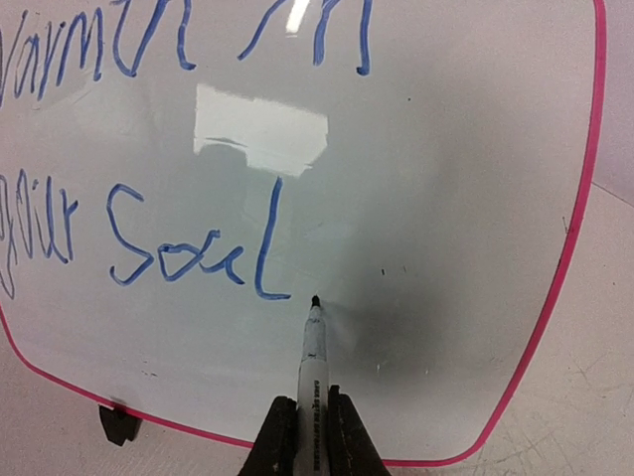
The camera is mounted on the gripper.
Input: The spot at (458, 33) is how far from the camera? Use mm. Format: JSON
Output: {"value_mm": 99}
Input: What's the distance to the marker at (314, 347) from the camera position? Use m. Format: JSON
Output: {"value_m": 0.114}
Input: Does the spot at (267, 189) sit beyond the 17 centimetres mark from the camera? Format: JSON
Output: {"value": false}
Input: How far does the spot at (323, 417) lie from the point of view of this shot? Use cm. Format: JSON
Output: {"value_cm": 7.9}
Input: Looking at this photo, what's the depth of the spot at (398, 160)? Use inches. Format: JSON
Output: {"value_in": 4.6}
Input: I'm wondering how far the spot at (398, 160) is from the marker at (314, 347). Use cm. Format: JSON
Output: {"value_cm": 7.2}
